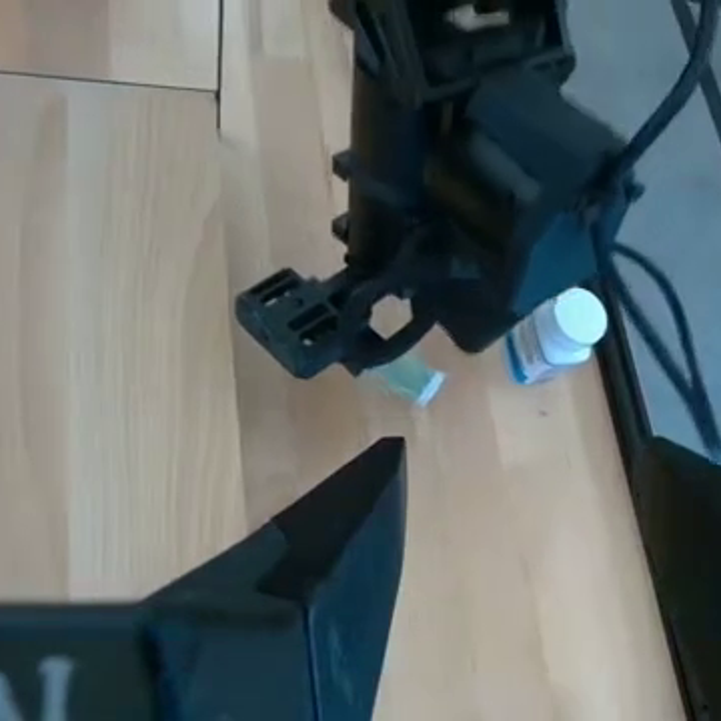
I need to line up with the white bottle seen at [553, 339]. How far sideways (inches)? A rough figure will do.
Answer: 2 inches to the right, roughly.
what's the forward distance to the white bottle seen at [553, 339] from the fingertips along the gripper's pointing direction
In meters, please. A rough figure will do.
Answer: Close to 0.31 meters.
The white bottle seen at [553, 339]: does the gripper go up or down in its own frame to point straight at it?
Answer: The gripper should go down.
